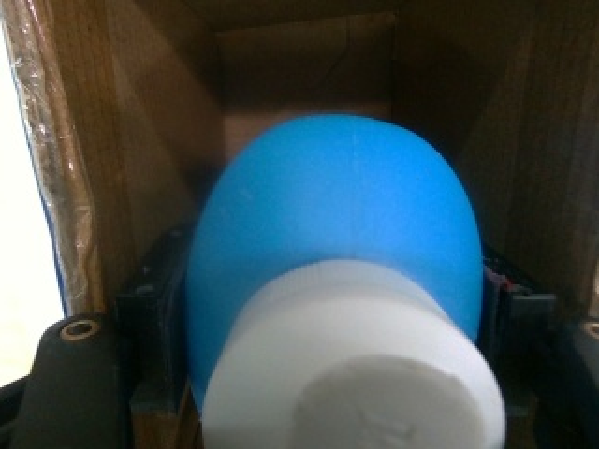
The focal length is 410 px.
- I'm trying to tell which is farther from the camera, the white cap at (354, 365) or the blue bottle at (336, 225).
1: the blue bottle 2: the white cap
- 1
- When you look at this picture and think about how far things are from the camera, which would you say is nearer, the point at (30, 290) or the point at (319, 34)?
1: the point at (30, 290) 2: the point at (319, 34)
- 2
- Do you think the point at (43, 257) or the point at (410, 236) is closer to the camera?
1: the point at (410, 236) 2: the point at (43, 257)
- 1
- how far away is the point at (324, 195) from the camera in this shot
1: 7.5 centimetres 2: 14.3 centimetres
- 1
- Estimate the camera's range to the point at (334, 103).
1: 23.2 centimetres 2: 49.2 centimetres
- 1
- Depth reading at the point at (493, 290)?
1: 8.4 centimetres 2: 18.2 centimetres 3: 3.9 centimetres 4: 1.8 centimetres
- 1
- In three-dimensional space, how far apart are the point at (493, 290) and the point at (30, 290)?
1: 14.7 centimetres 2: 53.1 centimetres 3: 28.0 centimetres
- 3
